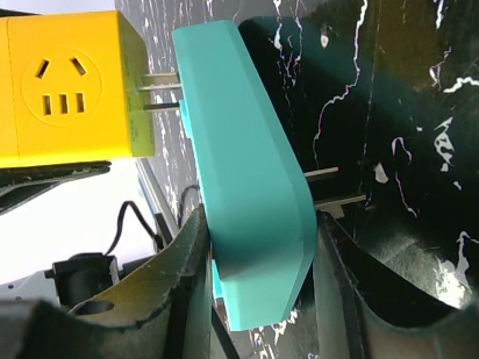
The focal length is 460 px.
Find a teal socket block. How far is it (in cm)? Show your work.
Location: (259, 207)
Edge pixels: (201, 181), (297, 160)
Span in pixels = √((297 - 201)² + (181 - 160)²) = 98 px
True span ≈ 2.9 cm
Depth = focal length × true span / span in pixels = 460 × 2.9 / 98 = 13.6 cm
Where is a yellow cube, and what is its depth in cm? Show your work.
Location: (55, 77)
Edge pixels: (55, 15), (68, 161)
Span in pixels = √((68 - 55)² + (161 - 15)²) = 147 px
True span ≈ 5.7 cm
Depth = focal length × true span / span in pixels = 460 × 5.7 / 147 = 17.8 cm
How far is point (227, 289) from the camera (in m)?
0.152
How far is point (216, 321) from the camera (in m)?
0.430
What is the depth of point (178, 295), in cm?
8.3
